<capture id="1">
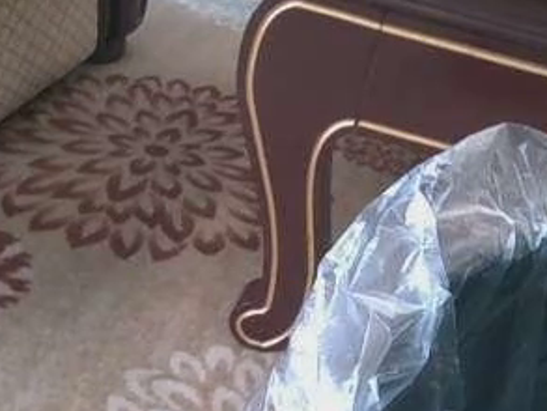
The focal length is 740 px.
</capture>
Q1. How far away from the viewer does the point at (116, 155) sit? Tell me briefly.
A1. The point at (116, 155) sits 119.3 cm from the camera.

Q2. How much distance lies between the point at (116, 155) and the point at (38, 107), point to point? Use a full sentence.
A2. Taking depth into account, the point at (116, 155) and the point at (38, 107) are 19.1 cm apart.

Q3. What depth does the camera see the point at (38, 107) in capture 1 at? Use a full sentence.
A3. Seen from the camera, the point at (38, 107) in capture 1 lies at a depth of 127.8 cm.

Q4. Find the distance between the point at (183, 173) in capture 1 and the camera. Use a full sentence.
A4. The depth of the point at (183, 173) in capture 1 is 118.5 cm.

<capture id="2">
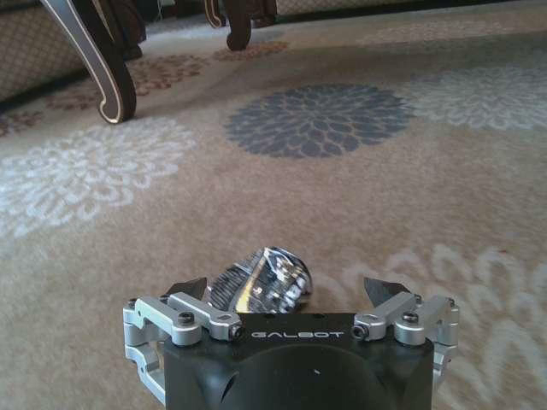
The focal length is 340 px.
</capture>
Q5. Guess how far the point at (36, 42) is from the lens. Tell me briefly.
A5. The depth of the point at (36, 42) is 108.0 cm.

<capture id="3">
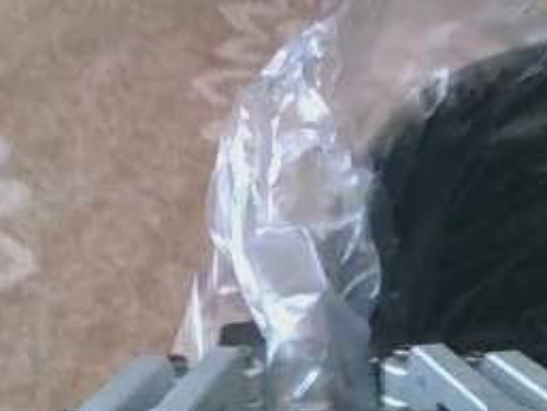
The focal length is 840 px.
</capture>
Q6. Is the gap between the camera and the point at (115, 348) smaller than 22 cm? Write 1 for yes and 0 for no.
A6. 0

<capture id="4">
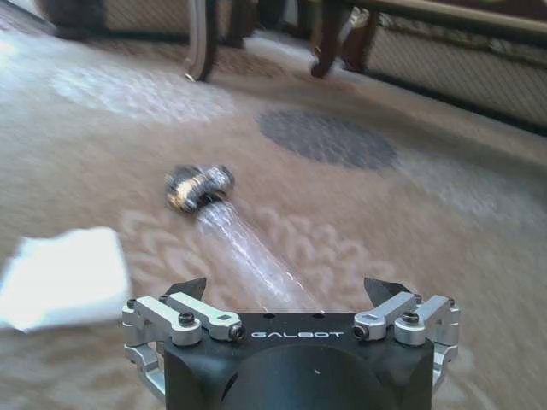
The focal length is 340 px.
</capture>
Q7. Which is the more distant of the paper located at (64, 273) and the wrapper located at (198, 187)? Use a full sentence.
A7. Of the paper located at (64, 273) and the wrapper located at (198, 187), the more distant from the viewpoint is the wrapper.

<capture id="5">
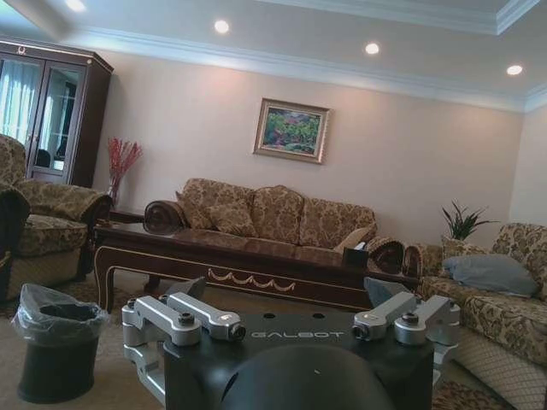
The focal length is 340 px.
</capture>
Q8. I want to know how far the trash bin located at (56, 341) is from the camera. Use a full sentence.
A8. The distance from the camera to the trash bin located at (56, 341) is 106.4 cm.

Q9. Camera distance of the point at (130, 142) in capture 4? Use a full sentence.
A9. The point at (130, 142) in capture 4 is at a depth of 60.2 cm.

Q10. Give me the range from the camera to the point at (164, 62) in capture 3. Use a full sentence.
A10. Relative to the camera, the point at (164, 62) in capture 3 sits at a depth of 64.0 cm.

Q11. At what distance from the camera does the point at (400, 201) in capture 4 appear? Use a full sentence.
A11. The depth at the point at (400, 201) in capture 4 is 62.0 cm.

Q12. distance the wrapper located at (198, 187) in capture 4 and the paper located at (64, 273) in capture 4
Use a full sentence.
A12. The direct distance between the wrapper located at (198, 187) in capture 4 and the paper located at (64, 273) in capture 4 works out to 19.3 cm.

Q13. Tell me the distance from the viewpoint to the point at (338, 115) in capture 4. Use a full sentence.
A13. From where the picture was taken, the point at (338, 115) in capture 4 is about 104.0 cm away.

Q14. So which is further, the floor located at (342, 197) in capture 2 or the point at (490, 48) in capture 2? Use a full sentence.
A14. Comparing how far the floor located at (342, 197) in capture 2 and the point at (490, 48) in capture 2 are from the camera, the farther is the point at (490, 48) in capture 2.

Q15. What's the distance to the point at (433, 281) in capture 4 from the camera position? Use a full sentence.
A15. The camera is separated from the point at (433, 281) in capture 4 by 44.0 cm.

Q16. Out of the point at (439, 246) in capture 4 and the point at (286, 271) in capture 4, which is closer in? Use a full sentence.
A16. From the camera's viewpoint, the closer of the point at (439, 246) in capture 4 and the point at (286, 271) in capture 4 is the point at (286, 271) in capture 4.

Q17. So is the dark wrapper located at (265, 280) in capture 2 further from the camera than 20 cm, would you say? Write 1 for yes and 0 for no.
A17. 1

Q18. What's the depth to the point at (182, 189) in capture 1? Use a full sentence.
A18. The distance from the camera to the point at (182, 189) in capture 1 comes out to 114.2 cm.

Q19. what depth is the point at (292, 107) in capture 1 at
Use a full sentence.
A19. The point at (292, 107) in capture 1 sits 71.1 cm from the camera.

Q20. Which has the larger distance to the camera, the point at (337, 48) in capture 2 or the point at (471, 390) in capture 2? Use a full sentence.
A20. Comparing how far the point at (337, 48) in capture 2 and the point at (471, 390) in capture 2 are from the camera, the farther is the point at (337, 48) in capture 2.

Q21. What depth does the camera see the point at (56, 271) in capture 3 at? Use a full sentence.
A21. The estimated depth of the point at (56, 271) in capture 3 from the camera is 50.3 cm.

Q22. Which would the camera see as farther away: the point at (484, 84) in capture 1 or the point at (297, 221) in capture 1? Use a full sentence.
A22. Given the point at (484, 84) in capture 1 and the point at (297, 221) in capture 1, the farther one from the lens is the point at (297, 221) in capture 1.

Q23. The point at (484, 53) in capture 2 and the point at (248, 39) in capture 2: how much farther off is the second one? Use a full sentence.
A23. The depth of the point at (248, 39) in capture 2 exceeds that of the point at (484, 53) in capture 2 by 48.3 cm.

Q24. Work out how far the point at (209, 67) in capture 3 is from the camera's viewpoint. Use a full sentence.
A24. The point at (209, 67) in capture 3 has a depth from the camera of 64.1 cm.

